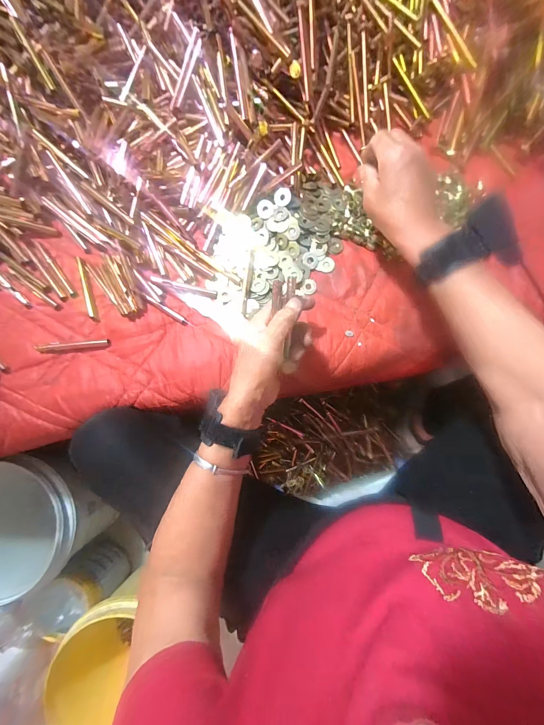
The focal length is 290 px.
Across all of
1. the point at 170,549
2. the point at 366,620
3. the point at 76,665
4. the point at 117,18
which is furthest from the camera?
the point at 76,665

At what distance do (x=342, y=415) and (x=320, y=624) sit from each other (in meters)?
0.446

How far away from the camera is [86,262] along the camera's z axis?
0.409 m

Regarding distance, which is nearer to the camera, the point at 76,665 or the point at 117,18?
the point at 117,18

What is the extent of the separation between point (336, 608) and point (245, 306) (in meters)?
0.335

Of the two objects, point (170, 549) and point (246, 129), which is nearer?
point (170, 549)

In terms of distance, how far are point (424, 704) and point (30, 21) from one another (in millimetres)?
795

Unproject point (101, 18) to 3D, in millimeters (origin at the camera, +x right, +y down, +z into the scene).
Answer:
(-239, -480, 441)

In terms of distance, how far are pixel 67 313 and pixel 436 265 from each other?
1.502 ft

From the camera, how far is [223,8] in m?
0.373

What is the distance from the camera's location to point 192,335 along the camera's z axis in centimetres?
38.9

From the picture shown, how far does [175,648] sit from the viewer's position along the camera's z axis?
21.5 centimetres

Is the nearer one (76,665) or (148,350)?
(148,350)

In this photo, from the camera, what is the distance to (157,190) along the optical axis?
40.3 cm

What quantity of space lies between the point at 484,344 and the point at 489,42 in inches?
16.25

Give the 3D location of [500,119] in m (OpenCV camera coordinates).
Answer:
(0.313, -0.329, 0.408)

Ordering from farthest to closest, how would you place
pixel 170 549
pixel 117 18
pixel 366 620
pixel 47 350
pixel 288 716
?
pixel 117 18 → pixel 47 350 → pixel 170 549 → pixel 366 620 → pixel 288 716

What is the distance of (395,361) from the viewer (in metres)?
0.393

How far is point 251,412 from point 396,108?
0.479 meters

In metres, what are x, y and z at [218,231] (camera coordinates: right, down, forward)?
(-0.073, -0.178, 0.410)

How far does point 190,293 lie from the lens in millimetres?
400

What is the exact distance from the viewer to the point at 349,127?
1.399ft

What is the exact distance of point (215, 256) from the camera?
0.406 metres
